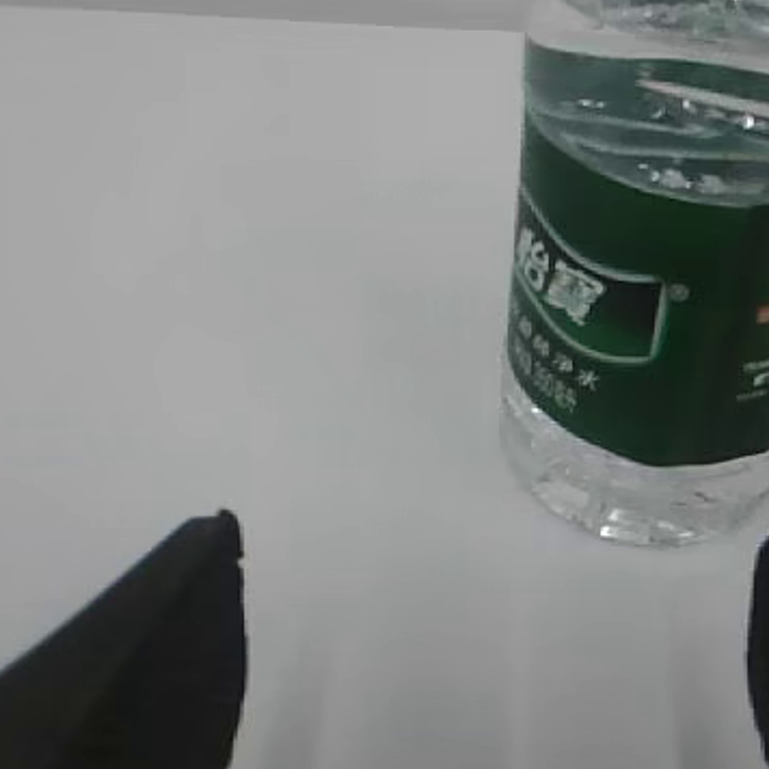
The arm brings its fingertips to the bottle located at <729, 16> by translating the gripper 3.3 cm right, 5.4 cm up and 4.8 cm forward.
